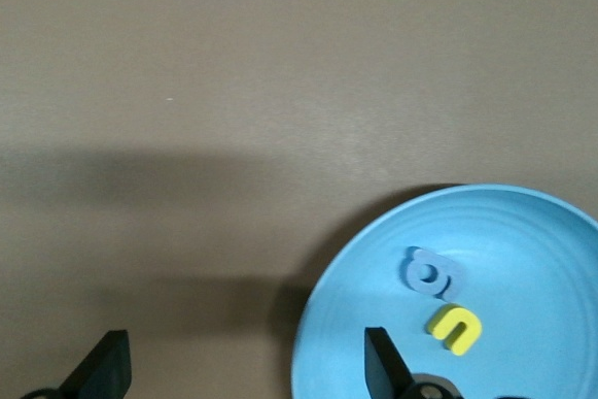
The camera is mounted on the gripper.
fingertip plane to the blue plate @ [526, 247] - 0.06 meters
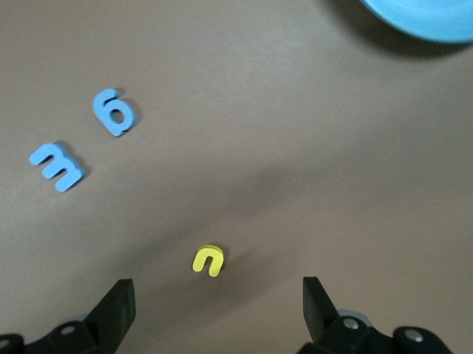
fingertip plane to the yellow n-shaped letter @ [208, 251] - 0.07 meters
